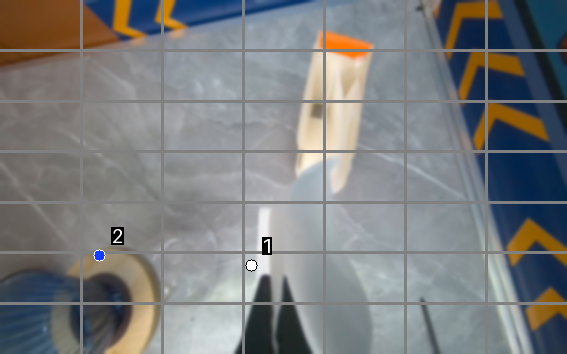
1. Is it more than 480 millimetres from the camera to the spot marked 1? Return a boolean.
False
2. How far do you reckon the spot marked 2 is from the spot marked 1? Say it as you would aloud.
One hundred seventy-six millimetres
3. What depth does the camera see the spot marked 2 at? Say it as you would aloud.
One hundred eighty-nine millimetres
